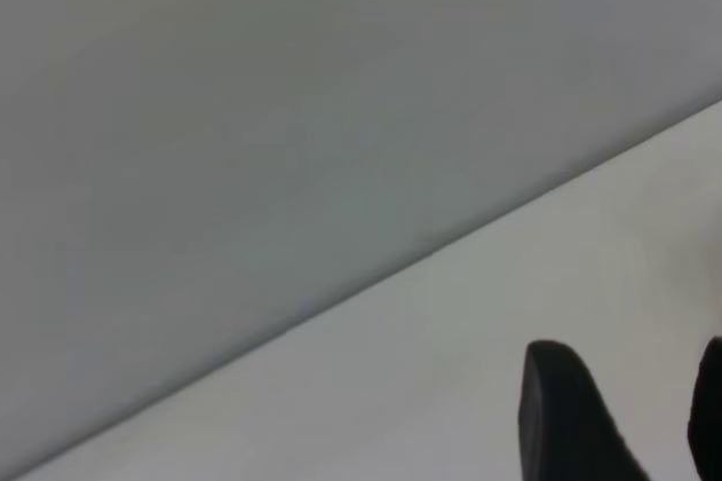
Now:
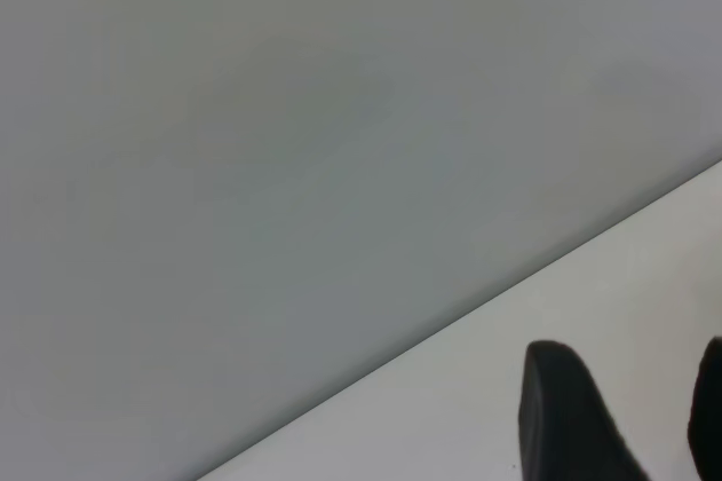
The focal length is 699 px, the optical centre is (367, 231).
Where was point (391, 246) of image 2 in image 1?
[364, 180]
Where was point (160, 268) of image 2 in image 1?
[130, 183]
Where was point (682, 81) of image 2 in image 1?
[659, 35]
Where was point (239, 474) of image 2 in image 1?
[199, 397]
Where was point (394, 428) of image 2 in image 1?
[355, 359]
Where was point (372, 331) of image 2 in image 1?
[339, 265]
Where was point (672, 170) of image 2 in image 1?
[641, 124]
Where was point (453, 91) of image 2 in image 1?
[436, 23]
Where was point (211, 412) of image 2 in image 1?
[174, 336]
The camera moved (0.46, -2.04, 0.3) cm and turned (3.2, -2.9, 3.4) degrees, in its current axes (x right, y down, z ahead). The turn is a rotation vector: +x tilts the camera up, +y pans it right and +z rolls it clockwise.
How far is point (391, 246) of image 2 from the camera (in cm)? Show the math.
Match in image 1: (364, 180)
Lens distortion: small
Without the rotation = (364, 180) rotated by (-3.2, 2.9, -3.4) degrees = (397, 218)
Parallax in y = 218 − 246 = -28 px
Pixels from centre = 218 − 231 = -13 px
Depth = (focal length × move down − pixels from centre × move ahead) ÷ parallax = (699 × (-2.04) − (-13) × 0.3) ÷ (-28) = (-1425.96 − (-3.9)) ÷ (-28) = -1422.06 ÷ (-28) = 50.8 cm
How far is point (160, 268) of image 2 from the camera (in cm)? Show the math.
Match in image 1: (130, 183)
Lens distortion: small
Without the rotation = (130, 183) rotated by (-3.2, 2.9, -3.4) degrees = (168, 235)
Parallax in y = 235 − 268 = -33 px
Pixels from centre = 235 − 231 = 4 px
Depth = (focal length × move down − pixels from centre × move ahead) ÷ parallax = (699 × (-2.04) − 4 × 0.3) ÷ (-33) = (-1425.96 − 1.2) ÷ (-33) = -1427.16 ÷ (-33) = 43.2 cm
